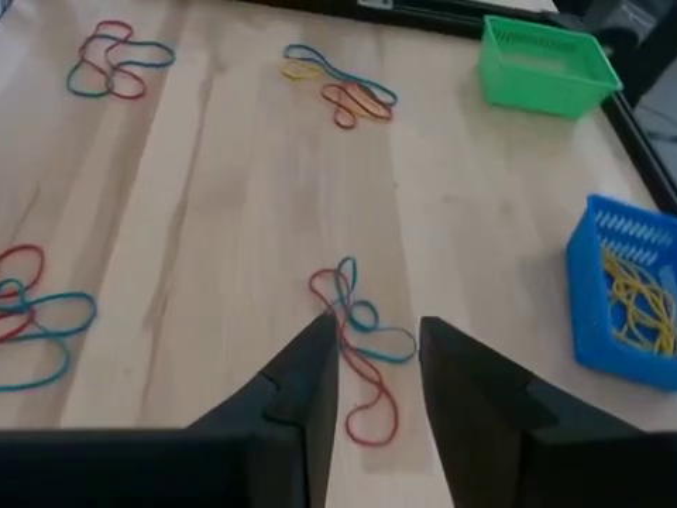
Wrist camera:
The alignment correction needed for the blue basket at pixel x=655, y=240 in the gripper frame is 0.280 m to the right and 0.076 m down.
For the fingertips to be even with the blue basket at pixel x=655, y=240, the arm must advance 0.297 m.
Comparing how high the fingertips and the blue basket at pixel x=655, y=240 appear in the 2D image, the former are lower.
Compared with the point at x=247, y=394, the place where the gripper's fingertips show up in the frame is higher.
